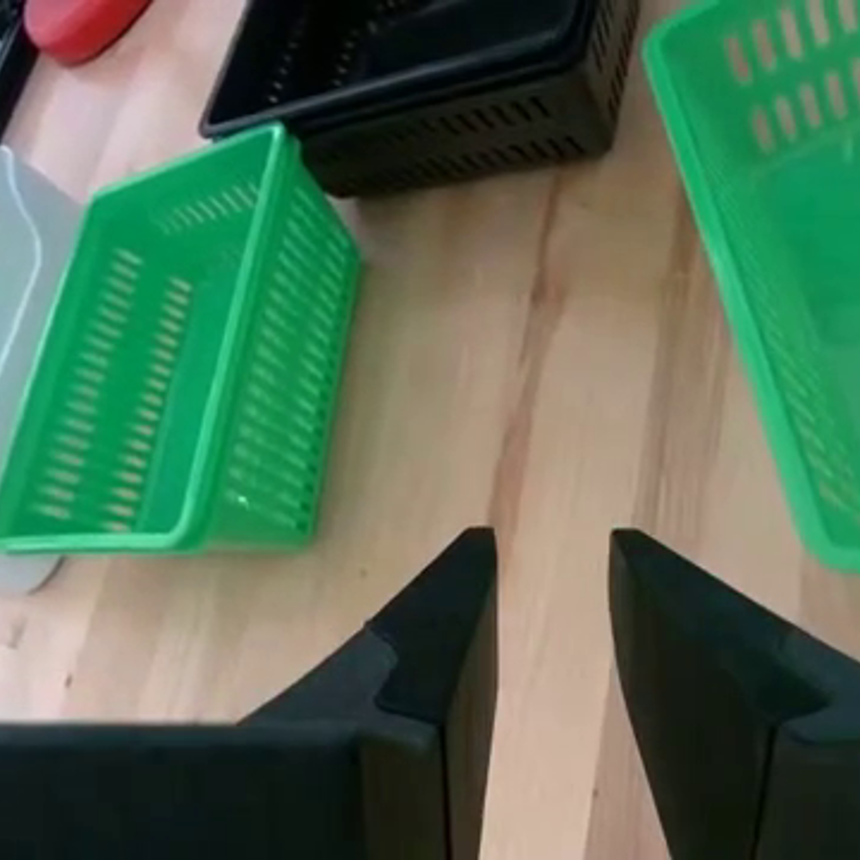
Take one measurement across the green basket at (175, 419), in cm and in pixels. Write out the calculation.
Physical span ~ 12.0 cm
Opposite edges: (51, 322), (338, 373)
Apparent span = sqrt((338 - 51)**2 + (373 - 322)**2) = 291 px
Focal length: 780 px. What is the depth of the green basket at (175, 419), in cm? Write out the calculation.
Depth = focal length * physical span / apparent span = 780 * 12.0 / 291 = 32.2 cm
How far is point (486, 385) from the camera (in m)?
0.272
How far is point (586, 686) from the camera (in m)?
0.219
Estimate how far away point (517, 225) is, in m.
0.290
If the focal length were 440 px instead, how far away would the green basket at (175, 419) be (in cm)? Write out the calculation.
Depth = focal length * physical span / apparent span = 440 * 12.0 / 291 = 18.1 cm
